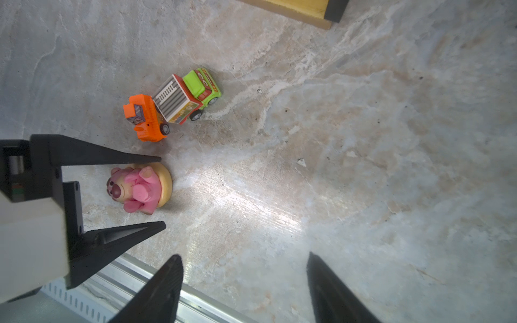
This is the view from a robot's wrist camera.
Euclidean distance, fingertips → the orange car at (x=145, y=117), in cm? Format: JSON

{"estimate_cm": 15.8}

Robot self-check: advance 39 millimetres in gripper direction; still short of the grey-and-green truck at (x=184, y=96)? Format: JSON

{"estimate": true}

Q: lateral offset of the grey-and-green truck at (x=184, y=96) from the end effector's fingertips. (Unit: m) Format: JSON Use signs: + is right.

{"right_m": -0.048}

